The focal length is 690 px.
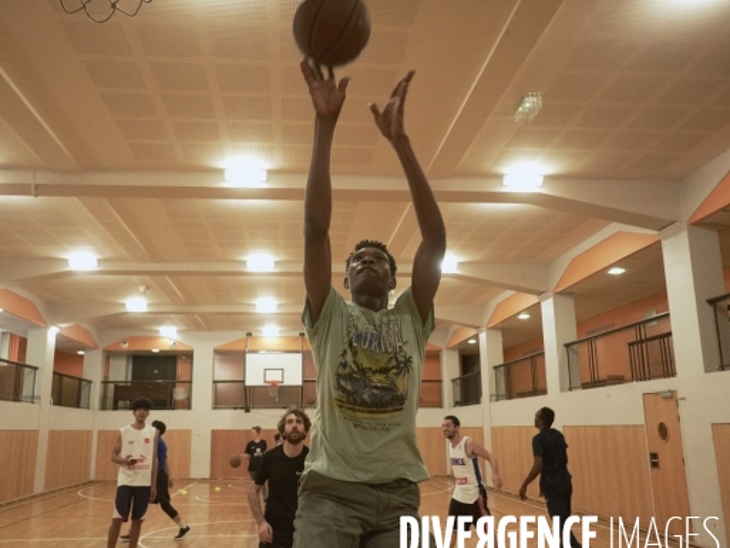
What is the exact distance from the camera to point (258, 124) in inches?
300

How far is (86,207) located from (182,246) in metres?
2.46

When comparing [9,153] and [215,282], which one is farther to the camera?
[215,282]

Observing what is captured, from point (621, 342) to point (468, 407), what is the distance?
4.78 metres

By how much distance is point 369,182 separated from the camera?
9086 mm

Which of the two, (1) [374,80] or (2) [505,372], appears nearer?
(1) [374,80]

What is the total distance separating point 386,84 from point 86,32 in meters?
2.79

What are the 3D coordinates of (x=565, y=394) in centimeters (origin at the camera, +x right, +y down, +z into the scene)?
(385, 233, 1344)

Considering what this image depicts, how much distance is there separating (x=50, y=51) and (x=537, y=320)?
14548 millimetres

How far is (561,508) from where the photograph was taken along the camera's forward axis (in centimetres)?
718

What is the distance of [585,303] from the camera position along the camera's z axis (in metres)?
15.8

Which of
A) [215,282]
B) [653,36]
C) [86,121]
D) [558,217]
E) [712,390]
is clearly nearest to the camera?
[653,36]

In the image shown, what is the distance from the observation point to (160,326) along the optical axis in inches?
856

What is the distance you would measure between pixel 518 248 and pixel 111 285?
9.16 metres

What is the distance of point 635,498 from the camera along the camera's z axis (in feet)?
36.3

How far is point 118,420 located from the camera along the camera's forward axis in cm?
2137

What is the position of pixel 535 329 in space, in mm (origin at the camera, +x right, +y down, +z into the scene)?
(4847, 1577, 19835)

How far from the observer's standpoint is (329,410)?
210 cm

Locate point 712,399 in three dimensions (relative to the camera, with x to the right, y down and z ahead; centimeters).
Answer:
(446, 161, 905)

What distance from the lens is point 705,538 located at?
9095 millimetres

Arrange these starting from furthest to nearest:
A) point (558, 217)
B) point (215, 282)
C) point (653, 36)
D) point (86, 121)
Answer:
point (215, 282) > point (558, 217) > point (86, 121) > point (653, 36)

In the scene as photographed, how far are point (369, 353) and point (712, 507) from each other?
860 centimetres

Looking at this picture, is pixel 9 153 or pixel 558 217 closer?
pixel 9 153
